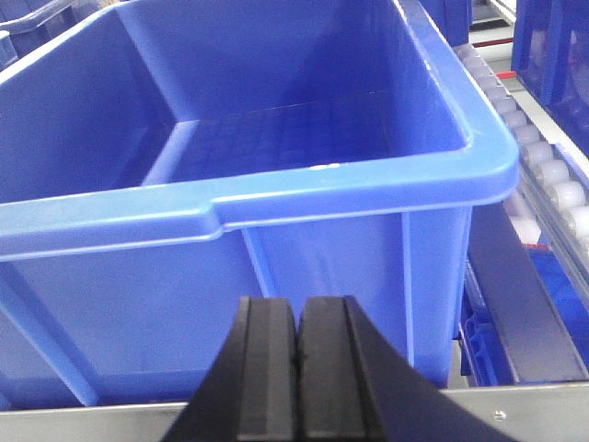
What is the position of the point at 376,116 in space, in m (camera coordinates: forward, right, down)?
(0.551, 0.101, -0.108)

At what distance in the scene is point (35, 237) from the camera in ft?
0.620

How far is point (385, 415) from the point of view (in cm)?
6.8

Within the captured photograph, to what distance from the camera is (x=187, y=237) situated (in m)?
0.186

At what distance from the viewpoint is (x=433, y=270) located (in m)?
0.207

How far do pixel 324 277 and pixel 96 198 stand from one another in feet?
0.354

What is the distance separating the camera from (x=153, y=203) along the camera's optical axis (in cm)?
18.7

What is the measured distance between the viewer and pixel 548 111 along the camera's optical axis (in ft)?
1.685

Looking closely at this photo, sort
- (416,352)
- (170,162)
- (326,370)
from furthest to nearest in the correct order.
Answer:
(170,162) → (416,352) → (326,370)

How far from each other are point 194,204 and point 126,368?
0.148 meters

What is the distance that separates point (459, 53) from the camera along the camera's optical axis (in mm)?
642

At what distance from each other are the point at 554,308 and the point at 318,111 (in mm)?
385

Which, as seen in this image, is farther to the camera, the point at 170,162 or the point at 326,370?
the point at 170,162

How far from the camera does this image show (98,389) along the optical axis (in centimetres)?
28.8

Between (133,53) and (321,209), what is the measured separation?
0.493 metres

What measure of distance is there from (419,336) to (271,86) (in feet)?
1.474

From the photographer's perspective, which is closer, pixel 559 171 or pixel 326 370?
pixel 326 370

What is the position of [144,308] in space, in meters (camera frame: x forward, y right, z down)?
(0.235, -0.076, 0.053)

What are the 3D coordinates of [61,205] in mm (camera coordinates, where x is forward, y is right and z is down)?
(195, -99, 0)

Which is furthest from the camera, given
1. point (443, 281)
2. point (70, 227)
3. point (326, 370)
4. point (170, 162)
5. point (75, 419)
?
point (170, 162)

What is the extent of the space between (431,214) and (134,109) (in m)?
0.484

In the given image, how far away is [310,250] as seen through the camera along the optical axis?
0.670 feet
